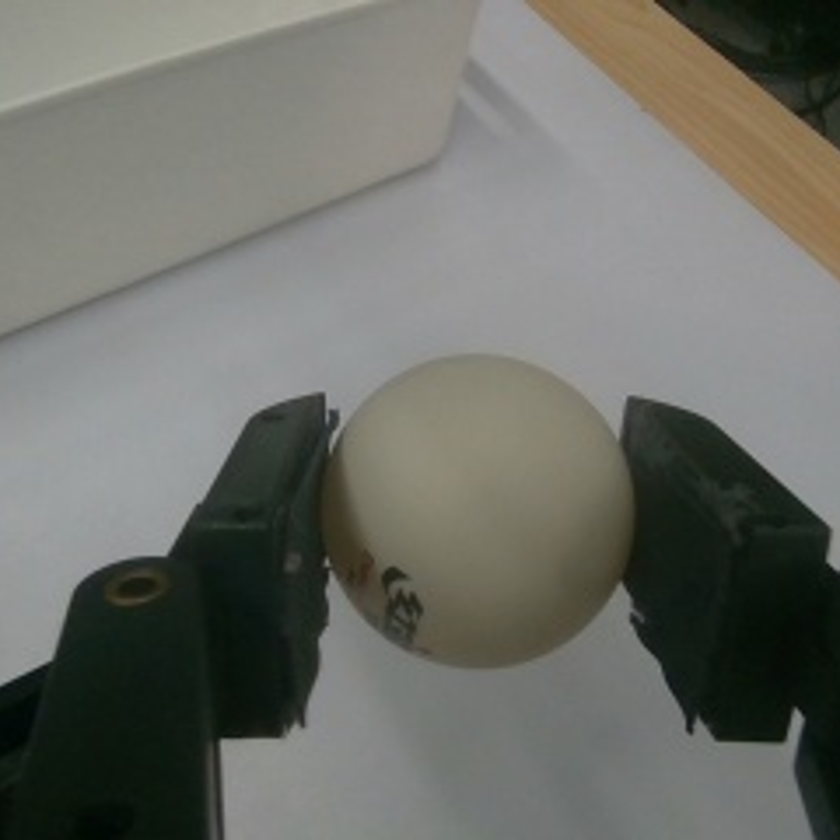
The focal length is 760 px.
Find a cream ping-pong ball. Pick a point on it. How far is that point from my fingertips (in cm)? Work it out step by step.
Where the fingertips would meet: pixel (458, 463), depth ≈ 11.2 cm
Cream ping-pong ball: pixel (474, 512), depth ≈ 8.3 cm
Forward = object depth - fingertip depth = 8.3 - 11.2 = -2.9 cm
Right of the fingertips ≈ -0.1 cm
Down from the fingertips ≈ 0.4 cm
Distance = sqrt(forward^2 + right^2 + down^2) = sqrt((-2.9)^2 + (-0.1)^2 + 0.4^2) = 2.9 cm
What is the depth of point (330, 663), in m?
0.234
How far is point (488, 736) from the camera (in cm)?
22.7
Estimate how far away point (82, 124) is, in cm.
22.0
